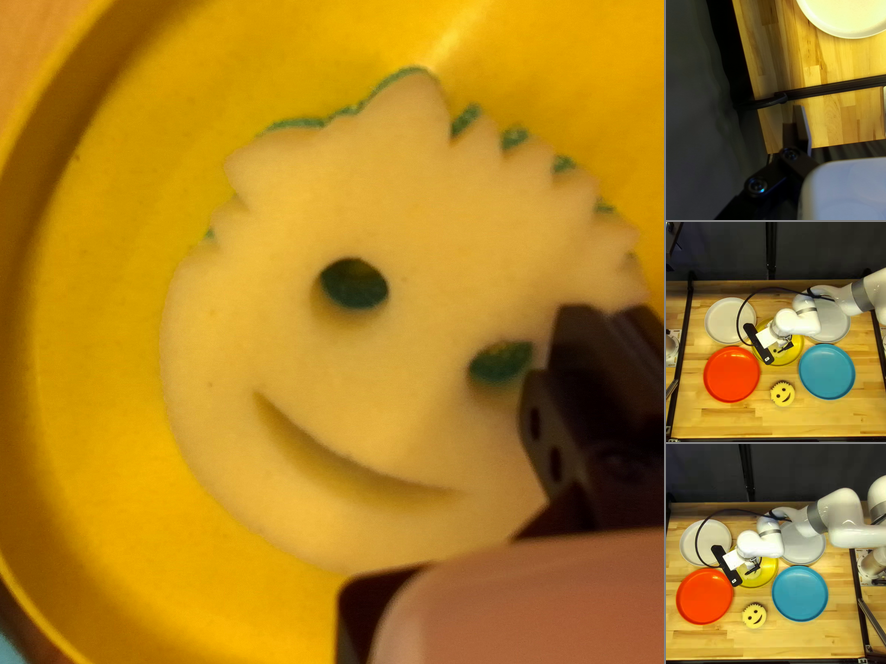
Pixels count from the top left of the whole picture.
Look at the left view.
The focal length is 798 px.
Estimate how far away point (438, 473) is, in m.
0.166
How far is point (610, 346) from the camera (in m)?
0.133
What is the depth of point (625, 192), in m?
0.205
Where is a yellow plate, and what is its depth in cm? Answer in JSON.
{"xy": [63, 276], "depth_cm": 18.6}
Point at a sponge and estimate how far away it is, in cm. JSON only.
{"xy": [405, 373], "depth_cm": 15.8}
